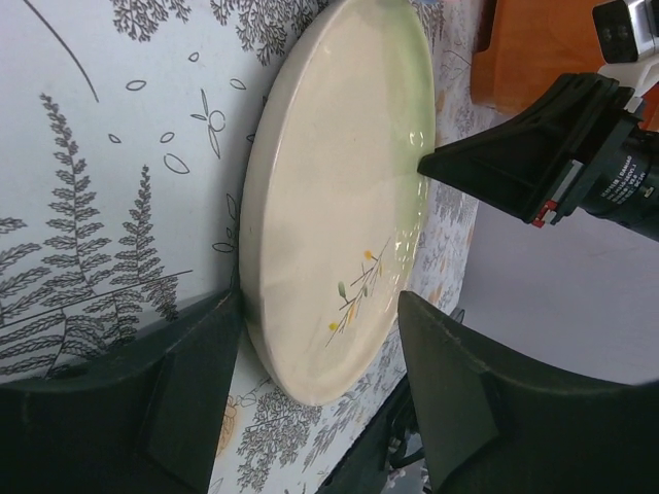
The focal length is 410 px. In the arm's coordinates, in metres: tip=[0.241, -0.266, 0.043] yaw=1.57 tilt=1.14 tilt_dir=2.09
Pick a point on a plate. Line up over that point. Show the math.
Plate: pixel (335, 195)
Spot straight below the gripper: (266, 285)
Gap right in the image: about 0.058 m
Gap up in the image: about 0.023 m
Image right, in the arm's axes = (cos(yaw), sin(yaw)) = (cos(1.57), sin(1.57)) = (0.001, 1.000)
Image up, in the arm's axes = (-sin(yaw), cos(yaw)) = (-1.000, 0.001)
Move = gap right * image right + gap up * image up = 0.058 * (0.001, 1.000) + 0.023 * (-1.000, 0.001) = (-0.023, 0.058) m
Target = tip + move = (0.241, -0.266) + (-0.023, 0.058) = (0.218, -0.208) m
Distance to move = sqrt((-0.023)^2 + 0.058^2) = 0.062 m
Lined up to begin with (within 0.02 m)? 0.062 >= 0.02, so no
